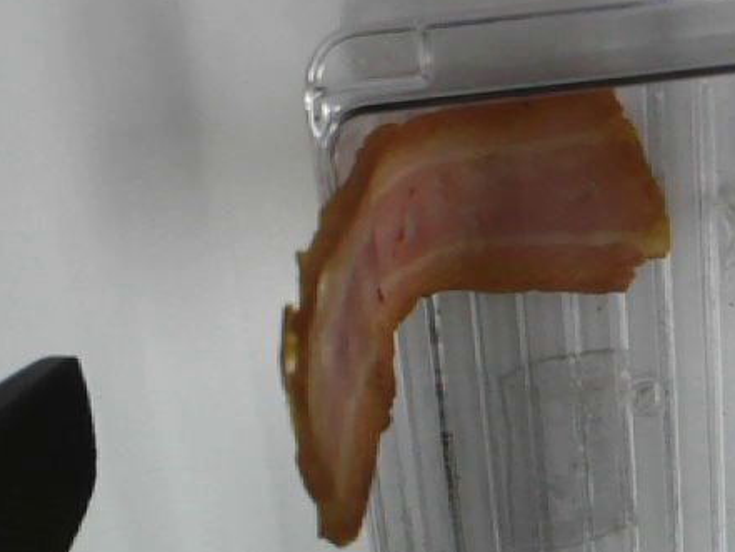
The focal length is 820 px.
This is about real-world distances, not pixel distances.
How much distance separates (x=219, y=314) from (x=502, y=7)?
9.7 cm

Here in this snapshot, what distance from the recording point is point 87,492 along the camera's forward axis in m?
0.125

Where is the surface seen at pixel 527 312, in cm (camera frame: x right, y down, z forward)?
(3.9, 0.9, 20.0)

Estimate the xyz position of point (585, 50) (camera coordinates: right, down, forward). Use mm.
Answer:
(49, -50, 179)

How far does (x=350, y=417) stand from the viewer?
0.127m

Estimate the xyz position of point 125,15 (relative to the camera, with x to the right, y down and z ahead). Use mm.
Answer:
(-53, -57, 179)

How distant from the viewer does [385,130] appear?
0.161 meters

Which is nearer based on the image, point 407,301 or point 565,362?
point 407,301

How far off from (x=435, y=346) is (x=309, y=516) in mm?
55

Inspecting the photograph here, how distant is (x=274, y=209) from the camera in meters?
0.192

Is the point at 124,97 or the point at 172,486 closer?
the point at 124,97

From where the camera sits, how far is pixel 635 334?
0.202 metres

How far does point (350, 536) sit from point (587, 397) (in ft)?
0.342

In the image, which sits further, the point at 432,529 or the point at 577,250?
the point at 432,529

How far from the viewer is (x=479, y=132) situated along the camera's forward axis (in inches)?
6.93

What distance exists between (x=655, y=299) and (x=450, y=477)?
0.068 meters

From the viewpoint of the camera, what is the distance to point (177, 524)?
21.8 cm

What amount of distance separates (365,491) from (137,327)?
9.4 cm

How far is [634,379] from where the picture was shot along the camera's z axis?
20.5cm

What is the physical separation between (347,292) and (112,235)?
0.284ft

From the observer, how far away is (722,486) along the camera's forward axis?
21.4 cm
